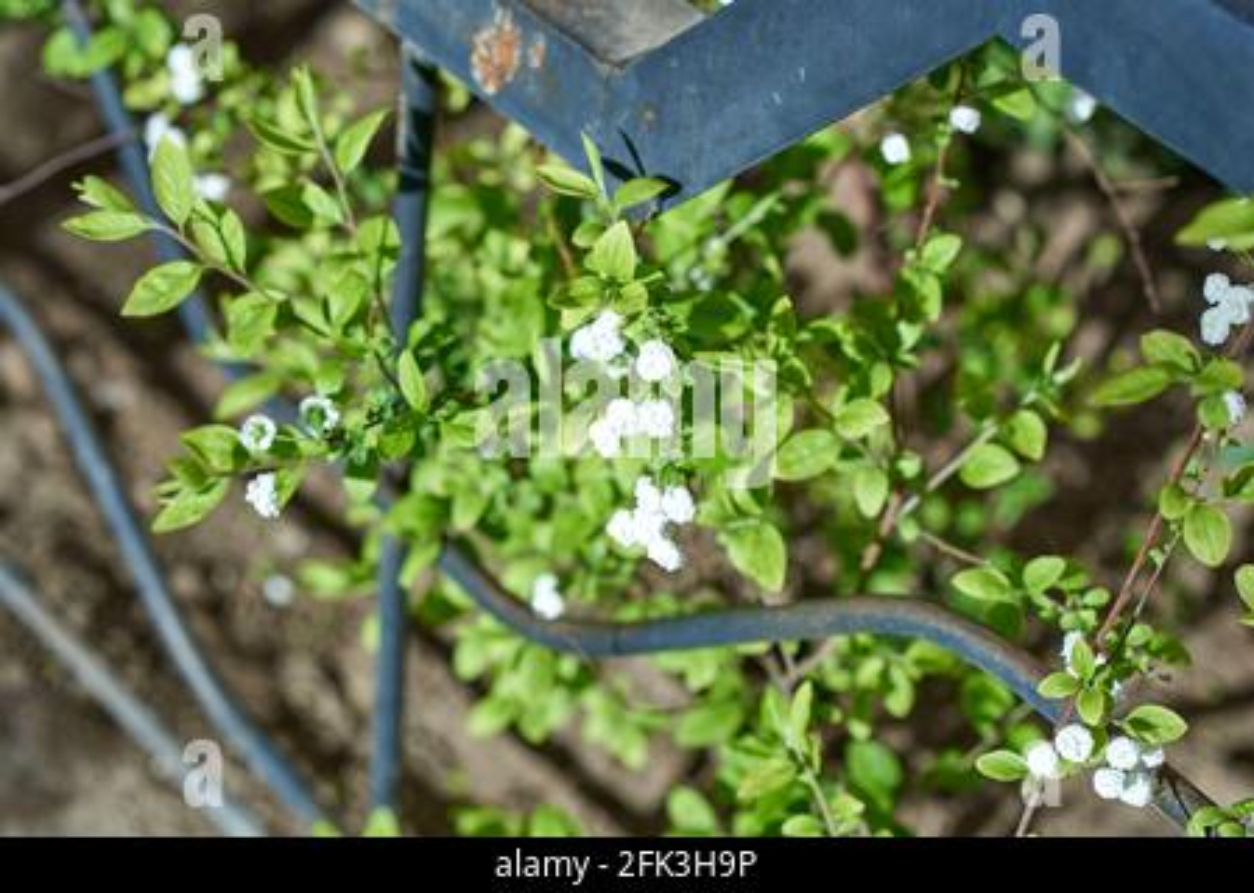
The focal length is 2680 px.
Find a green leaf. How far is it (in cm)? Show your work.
Pixel: (174, 182)
Edge pixels: (166, 138), (180, 224)
Apparent size = √((180 - 166)² + (224 - 138)²) = 87 px
Physical size ≈ 3.0 cm
Distance from the camera = focal length · physical size / apparent size = 2680 · 3.0 / 87 = 92.4 cm
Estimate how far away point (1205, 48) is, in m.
0.736
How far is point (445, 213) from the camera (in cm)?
116.8
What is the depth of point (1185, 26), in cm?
73.7
